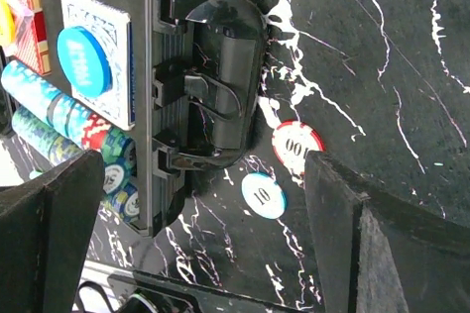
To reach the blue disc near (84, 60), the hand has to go left.
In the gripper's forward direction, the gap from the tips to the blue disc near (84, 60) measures 12.6 centimetres.
